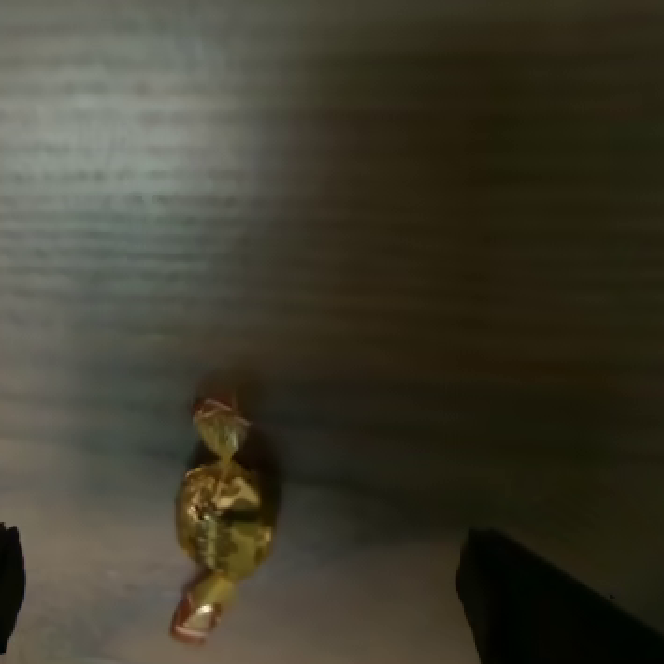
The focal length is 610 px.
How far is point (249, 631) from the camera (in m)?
0.148
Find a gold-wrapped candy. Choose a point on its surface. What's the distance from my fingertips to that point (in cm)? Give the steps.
Where the fingertips would meet: pixel (249, 531), depth ~ 9.9 cm
Gold-wrapped candy: pixel (223, 522), depth ~ 12.6 cm
Ahead = object depth - fingertip depth = 12.6 - 9.9 = 2.7 cm
Right of the fingertips ~ -0.5 cm
Down from the fingertips ~ 0.7 cm
Total distance = sqrt(ahead**2 + right**2 + down**2) = sqrt(2.7**2 + (-0.5)**2 + 0.7**2) = 2.8 cm
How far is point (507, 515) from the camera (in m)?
0.134
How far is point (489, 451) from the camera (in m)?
0.130
